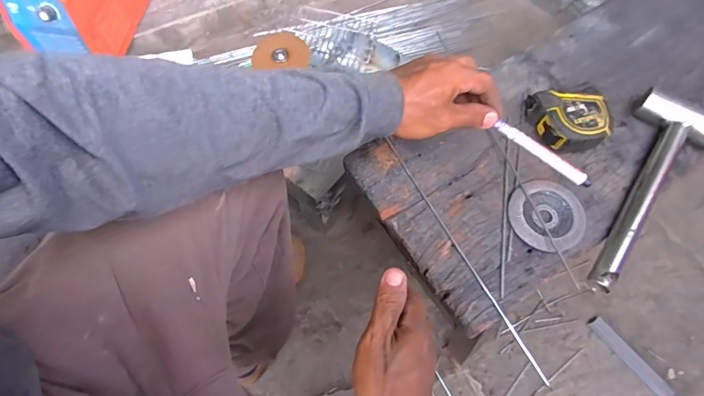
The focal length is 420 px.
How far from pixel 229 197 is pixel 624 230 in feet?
1.368

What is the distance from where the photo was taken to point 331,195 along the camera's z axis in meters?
0.779

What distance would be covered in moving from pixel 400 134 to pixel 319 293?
52.6 centimetres

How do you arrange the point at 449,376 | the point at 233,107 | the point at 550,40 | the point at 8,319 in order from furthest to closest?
the point at 449,376 > the point at 550,40 > the point at 8,319 > the point at 233,107

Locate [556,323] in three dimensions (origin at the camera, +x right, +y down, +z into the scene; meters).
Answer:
(0.392, 0.240, 0.812)

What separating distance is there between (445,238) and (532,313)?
1.526 ft

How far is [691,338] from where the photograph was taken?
80.3 centimetres

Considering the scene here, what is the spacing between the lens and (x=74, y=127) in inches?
9.81

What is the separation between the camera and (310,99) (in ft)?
1.094

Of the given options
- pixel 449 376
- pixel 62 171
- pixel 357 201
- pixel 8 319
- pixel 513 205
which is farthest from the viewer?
pixel 357 201

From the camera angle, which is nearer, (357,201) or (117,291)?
(117,291)

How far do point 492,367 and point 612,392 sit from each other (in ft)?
0.701

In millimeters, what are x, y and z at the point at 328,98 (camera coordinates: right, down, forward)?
(-19, -78, 333)

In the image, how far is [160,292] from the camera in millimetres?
387

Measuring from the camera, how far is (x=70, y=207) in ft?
0.890

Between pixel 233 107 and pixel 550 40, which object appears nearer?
pixel 233 107

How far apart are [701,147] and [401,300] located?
0.417m

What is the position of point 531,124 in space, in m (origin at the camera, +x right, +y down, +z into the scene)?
(0.219, -0.090, 0.517)

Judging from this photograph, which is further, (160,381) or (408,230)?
(408,230)

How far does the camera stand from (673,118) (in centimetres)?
49.6

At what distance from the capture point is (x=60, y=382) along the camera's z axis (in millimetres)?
385

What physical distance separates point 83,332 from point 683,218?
1079 mm

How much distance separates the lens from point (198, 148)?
0.298 meters
